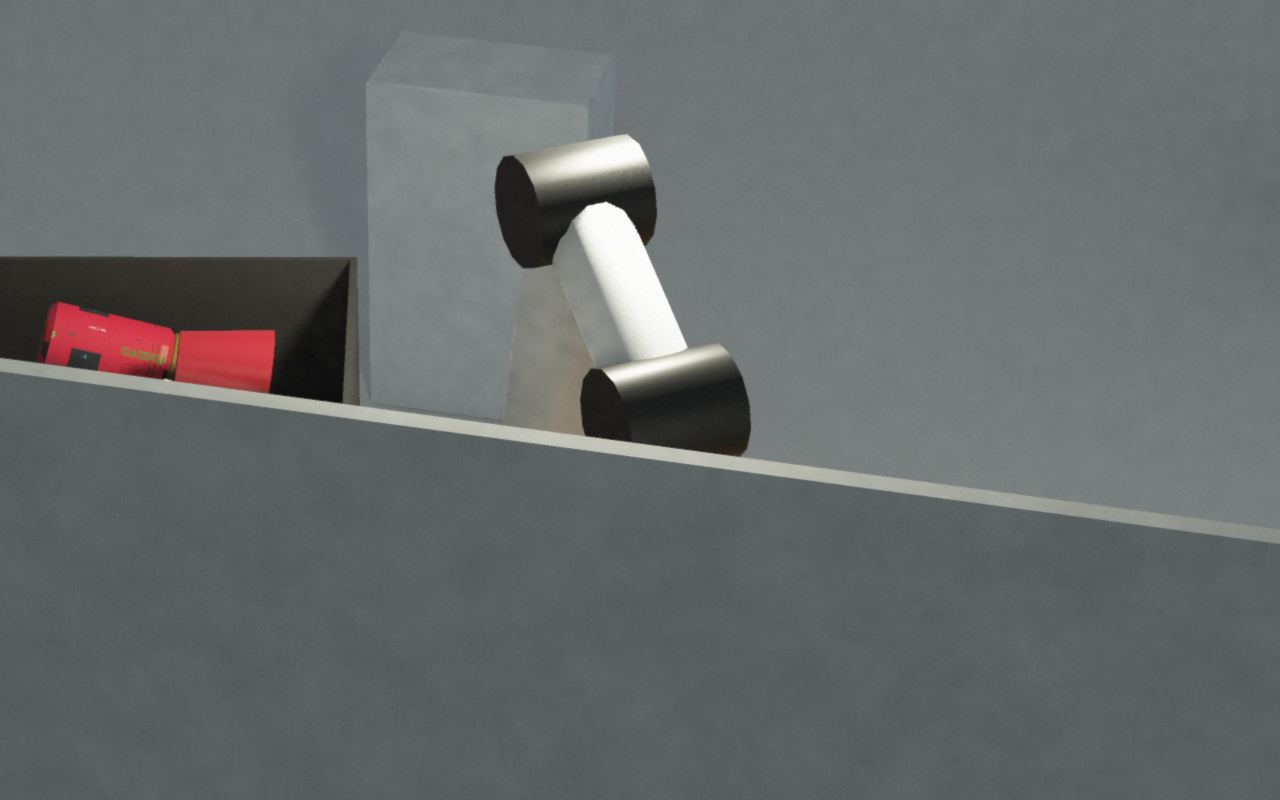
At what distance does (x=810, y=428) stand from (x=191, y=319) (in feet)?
6.649

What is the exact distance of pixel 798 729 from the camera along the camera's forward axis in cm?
235.5

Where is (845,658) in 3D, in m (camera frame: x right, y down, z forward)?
(0.162, 0.204, 2.312)

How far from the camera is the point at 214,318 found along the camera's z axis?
10.522 feet

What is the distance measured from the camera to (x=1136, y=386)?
5232 mm

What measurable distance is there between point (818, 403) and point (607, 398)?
2609 millimetres

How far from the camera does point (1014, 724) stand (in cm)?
231.1

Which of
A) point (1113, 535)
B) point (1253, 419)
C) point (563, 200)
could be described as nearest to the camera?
point (1113, 535)

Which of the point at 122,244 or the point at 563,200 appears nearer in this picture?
the point at 563,200

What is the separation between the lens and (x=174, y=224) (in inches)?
222.50

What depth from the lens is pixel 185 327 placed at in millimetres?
3211

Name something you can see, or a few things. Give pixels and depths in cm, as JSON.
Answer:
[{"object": "cup", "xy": [226, 359], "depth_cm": 299.3}]

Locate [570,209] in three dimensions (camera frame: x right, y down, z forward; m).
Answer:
(-0.063, -0.172, 2.649)

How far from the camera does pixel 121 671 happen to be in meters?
2.467

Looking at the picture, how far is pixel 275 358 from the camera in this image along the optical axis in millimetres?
3237

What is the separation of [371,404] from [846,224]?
1144mm

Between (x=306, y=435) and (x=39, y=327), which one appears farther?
(x=39, y=327)

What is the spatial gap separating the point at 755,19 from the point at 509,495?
14.517 feet
